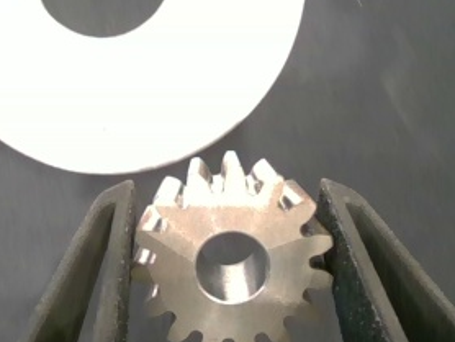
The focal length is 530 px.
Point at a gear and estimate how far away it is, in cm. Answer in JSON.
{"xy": [195, 264], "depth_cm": 10.8}
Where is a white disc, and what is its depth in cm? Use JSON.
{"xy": [112, 105], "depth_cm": 18.6}
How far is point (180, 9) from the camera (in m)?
0.181
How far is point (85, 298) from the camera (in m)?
0.093
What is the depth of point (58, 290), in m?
0.088
